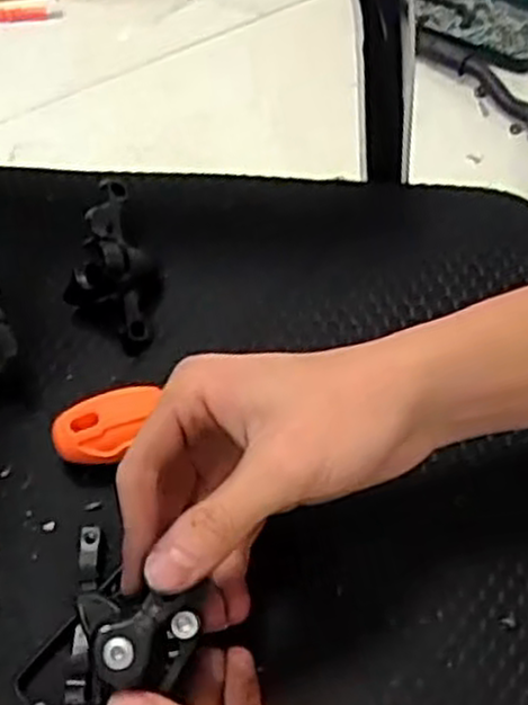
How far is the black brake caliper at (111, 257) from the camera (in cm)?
43.5
